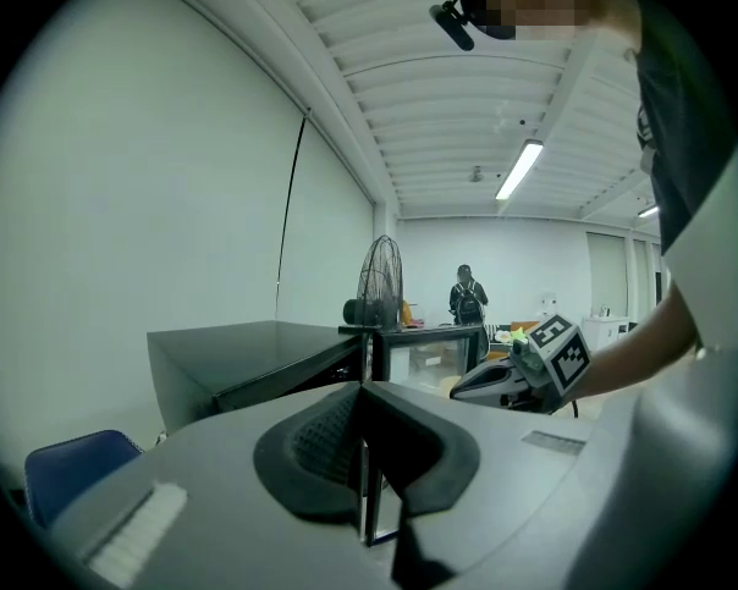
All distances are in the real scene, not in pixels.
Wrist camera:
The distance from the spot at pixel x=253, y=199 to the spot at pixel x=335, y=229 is 0.91m.
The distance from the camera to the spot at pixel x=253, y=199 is 0.80m.
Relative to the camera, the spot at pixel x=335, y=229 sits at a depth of 1.66m.
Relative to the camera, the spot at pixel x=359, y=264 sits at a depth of 2.30m.
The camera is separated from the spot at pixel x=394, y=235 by 3.19m.
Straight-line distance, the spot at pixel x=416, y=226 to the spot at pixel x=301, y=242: 2.81m.
